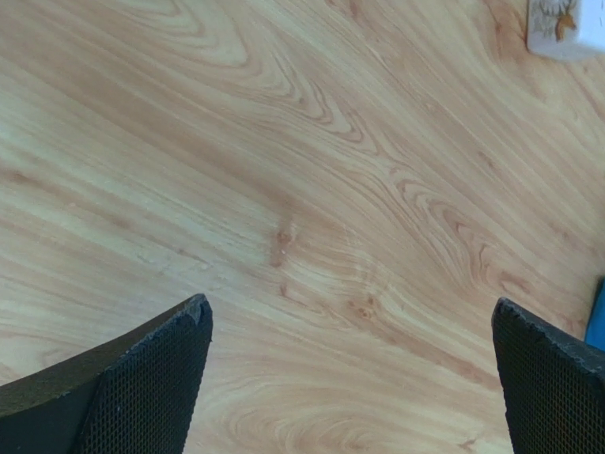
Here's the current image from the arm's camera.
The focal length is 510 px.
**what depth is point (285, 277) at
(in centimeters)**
36.0 centimeters

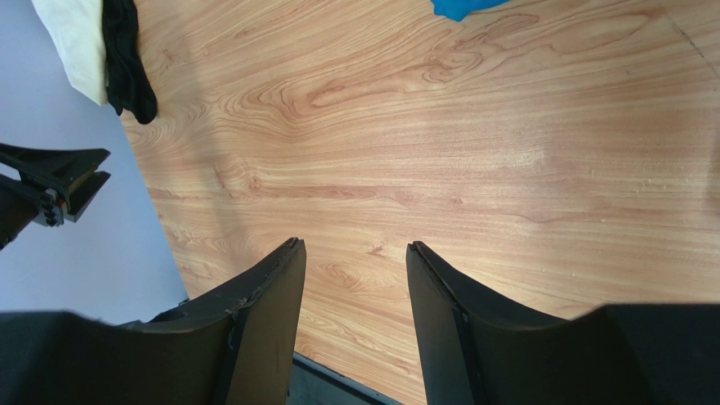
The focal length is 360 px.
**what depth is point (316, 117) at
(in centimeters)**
35.6 centimeters

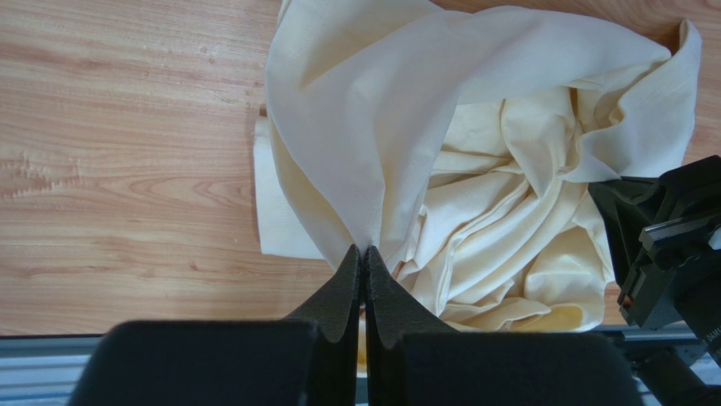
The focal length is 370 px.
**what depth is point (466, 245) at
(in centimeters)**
30.1 centimeters

